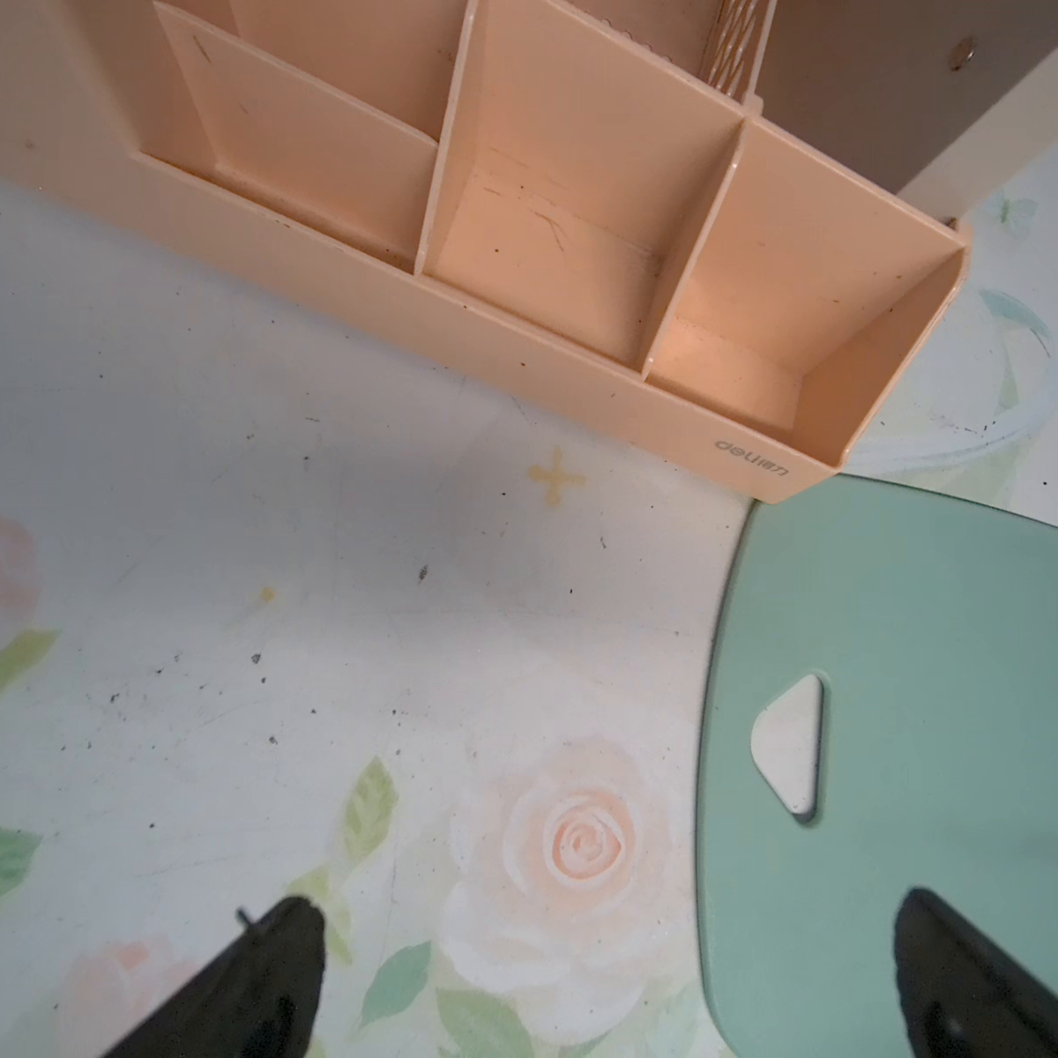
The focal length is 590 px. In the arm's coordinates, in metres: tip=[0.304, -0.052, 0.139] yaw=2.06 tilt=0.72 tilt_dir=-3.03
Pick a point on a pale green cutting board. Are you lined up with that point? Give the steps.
Pale green cutting board: pixel (1016, 659)
Going straight down, the gripper lands at: (502, 766)
Error right in the picture ~ 0.253 m
Error up in the picture ~ 0.037 m
Picture right, in the arm's axes = (cos(yaw), sin(yaw)) = (cos(2.06), sin(2.06)) = (-0.470, 0.883)
Picture up, in the arm's axes = (-sin(yaw), cos(yaw)) = (-0.883, -0.470)
Move = error right * picture right + error up * picture up = 0.253 * (-0.470, 0.883) + 0.037 * (-0.883, -0.470) = (-0.152, 0.206) m
Target = tip + move = (0.304, -0.052) + (-0.152, 0.206) = (0.152, 0.154) m
Distance to move = sqrt((-0.152)**2 + 0.206**2) = 0.256 m
Lined up (within 0.02 m)? 0.256 >= 0.02, so no
